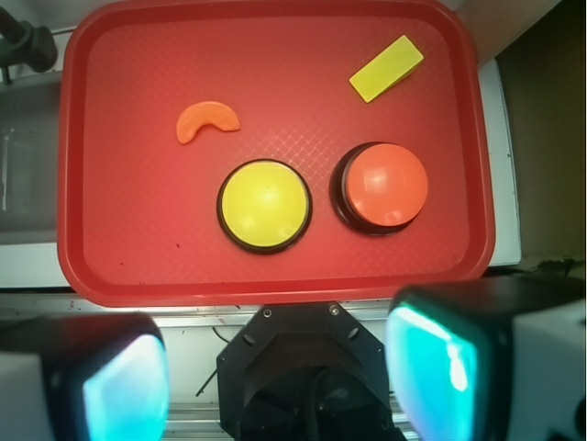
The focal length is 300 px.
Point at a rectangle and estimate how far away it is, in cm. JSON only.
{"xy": [386, 68], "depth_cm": 28.5}
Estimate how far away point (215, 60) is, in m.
0.293
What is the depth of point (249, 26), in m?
0.296
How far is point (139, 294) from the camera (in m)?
0.273
